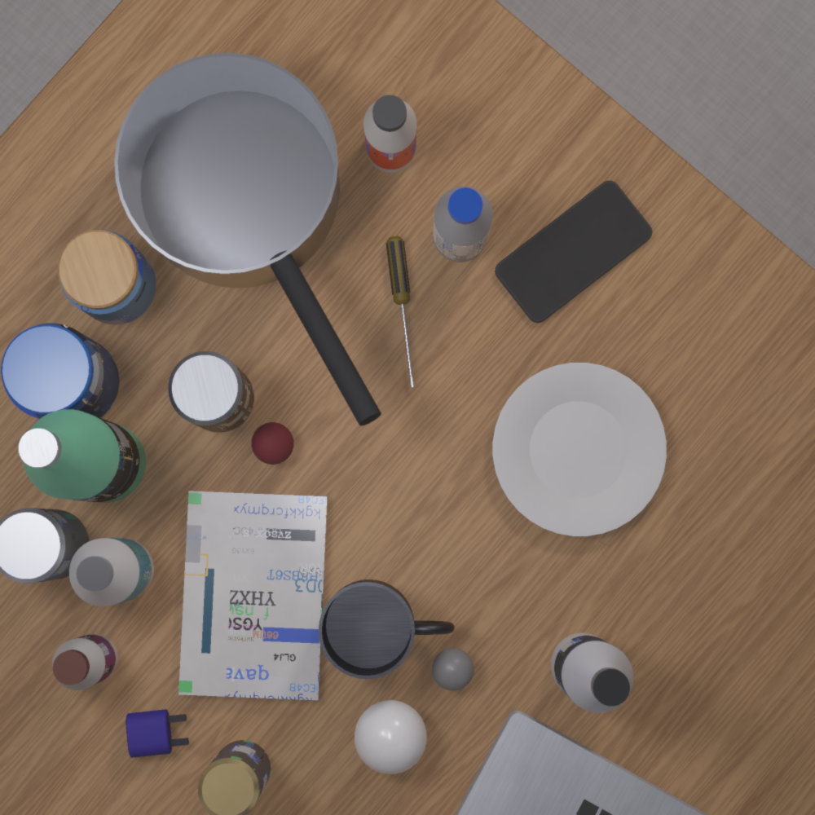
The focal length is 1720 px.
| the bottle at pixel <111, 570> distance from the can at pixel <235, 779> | 21 centimetres |
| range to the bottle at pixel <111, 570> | 148 centimetres |
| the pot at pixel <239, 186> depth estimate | 164 centimetres |
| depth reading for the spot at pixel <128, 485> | 157 centimetres |
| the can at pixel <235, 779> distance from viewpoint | 148 centimetres |
